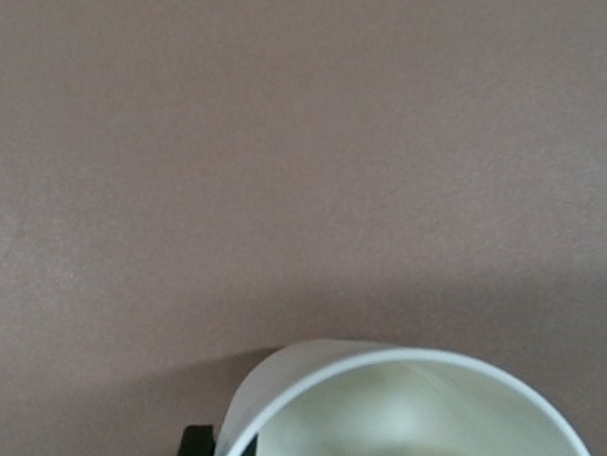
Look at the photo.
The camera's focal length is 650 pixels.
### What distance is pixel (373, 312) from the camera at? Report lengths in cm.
approx. 20.7 cm

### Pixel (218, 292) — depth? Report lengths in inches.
approx. 7.9 in

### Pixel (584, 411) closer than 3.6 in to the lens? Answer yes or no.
no

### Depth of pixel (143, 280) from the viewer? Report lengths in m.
approx. 0.198 m

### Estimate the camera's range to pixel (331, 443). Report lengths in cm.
approx. 19.4 cm

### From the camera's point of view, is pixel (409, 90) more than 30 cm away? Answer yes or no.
no

